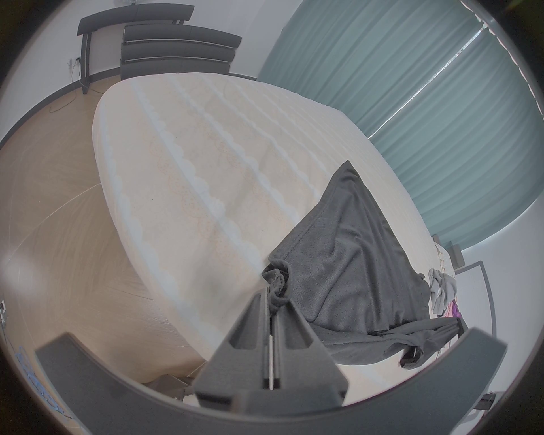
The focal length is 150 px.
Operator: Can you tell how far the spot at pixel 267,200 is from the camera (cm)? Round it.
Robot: 18
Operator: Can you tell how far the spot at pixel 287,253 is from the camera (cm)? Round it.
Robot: 15
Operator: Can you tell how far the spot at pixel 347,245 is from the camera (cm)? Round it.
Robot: 19
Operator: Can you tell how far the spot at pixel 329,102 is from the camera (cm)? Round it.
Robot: 128
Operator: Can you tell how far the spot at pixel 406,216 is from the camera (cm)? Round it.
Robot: 52
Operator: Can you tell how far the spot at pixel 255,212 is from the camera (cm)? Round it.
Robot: 16
